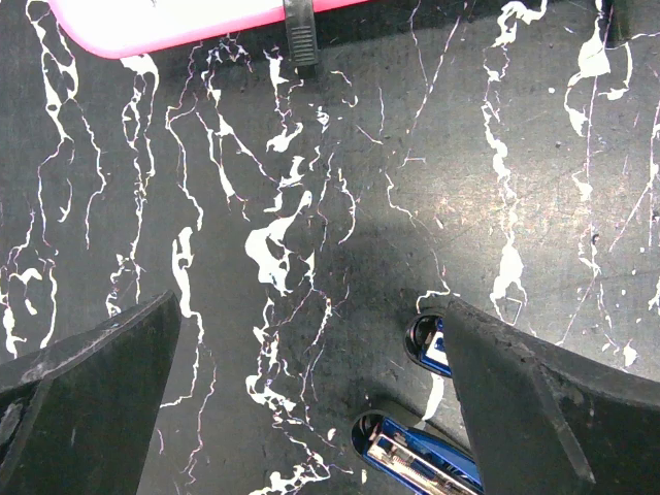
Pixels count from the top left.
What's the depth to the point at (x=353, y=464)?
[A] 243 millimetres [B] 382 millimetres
A

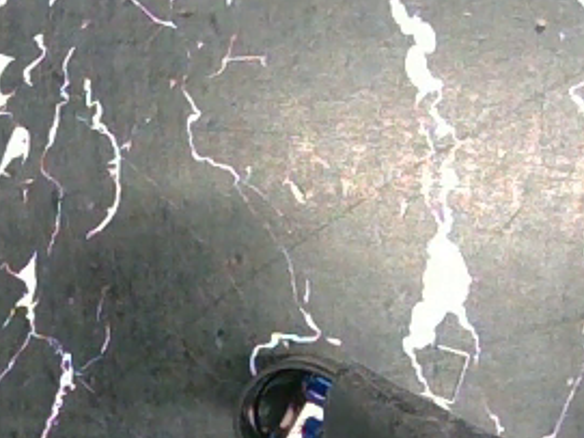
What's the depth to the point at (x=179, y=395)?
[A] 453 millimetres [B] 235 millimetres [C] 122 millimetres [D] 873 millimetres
B

